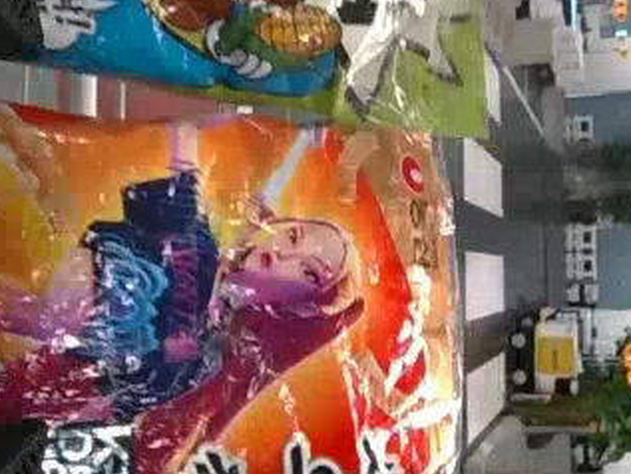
**is the Saewookkang bag at (281, 341) closer than 60 cm to the camera
Answer in JSON.**
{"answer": true}

**Can you tell if pixel (383, 427) is more than 14 cm away from the camera? Answer in JSON.**
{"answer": true}

**Does pixel (347, 216) appear closer to the camera than pixel (18, 237) in this picture? Answer in JSON.**
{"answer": false}

**Can you measure pixel (347, 216) to pixel (355, 335) in cm? A rough figure will do. Answer in JSON.**
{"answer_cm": 4}

**Give the depth of pixel (196, 469) relative to the camera. (in cm) A rough figure will do. Answer in JSON.**
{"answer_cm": 24}

**what depth is pixel (373, 453) at
(in cm) A rough figure will do. Answer in JSON.**
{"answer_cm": 26}

